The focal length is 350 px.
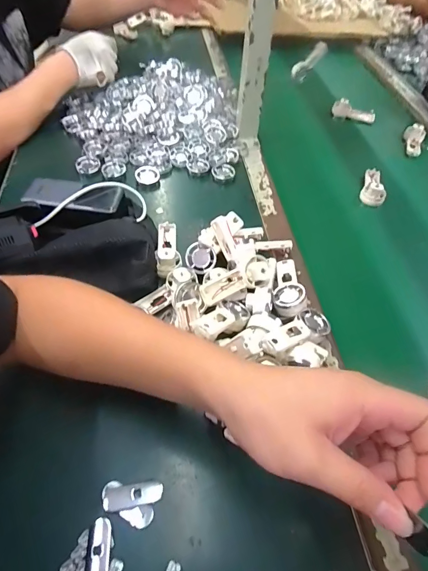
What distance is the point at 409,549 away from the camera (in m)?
0.29

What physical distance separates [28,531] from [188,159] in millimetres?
544

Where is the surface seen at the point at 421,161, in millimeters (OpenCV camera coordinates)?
(404, -240, 691)

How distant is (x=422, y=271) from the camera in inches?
21.29

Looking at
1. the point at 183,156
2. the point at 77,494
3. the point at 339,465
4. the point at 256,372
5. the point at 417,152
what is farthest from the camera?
the point at 417,152

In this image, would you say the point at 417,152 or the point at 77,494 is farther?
the point at 417,152

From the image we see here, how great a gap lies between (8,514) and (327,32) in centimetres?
126.7

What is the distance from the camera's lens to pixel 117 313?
1.001ft

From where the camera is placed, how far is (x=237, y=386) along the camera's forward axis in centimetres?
23.6

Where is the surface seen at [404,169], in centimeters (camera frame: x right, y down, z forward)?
(36.9, -22.4, 68.9)

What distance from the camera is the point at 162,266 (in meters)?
0.46

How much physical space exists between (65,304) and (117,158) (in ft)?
1.23

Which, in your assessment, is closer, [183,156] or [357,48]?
[183,156]

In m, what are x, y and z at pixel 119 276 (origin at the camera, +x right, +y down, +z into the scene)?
(-0.112, -0.010, 0.418)

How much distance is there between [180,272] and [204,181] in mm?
227

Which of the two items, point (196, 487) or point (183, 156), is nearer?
point (196, 487)

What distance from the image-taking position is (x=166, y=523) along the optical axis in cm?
30.0

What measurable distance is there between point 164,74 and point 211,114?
155mm

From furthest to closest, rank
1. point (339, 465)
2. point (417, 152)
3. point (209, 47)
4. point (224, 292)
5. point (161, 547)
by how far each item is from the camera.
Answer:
point (209, 47), point (417, 152), point (224, 292), point (161, 547), point (339, 465)

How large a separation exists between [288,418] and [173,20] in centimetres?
116.1

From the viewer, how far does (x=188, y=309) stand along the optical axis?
372mm

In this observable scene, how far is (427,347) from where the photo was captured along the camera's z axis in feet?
1.60

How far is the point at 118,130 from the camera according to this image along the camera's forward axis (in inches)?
25.05
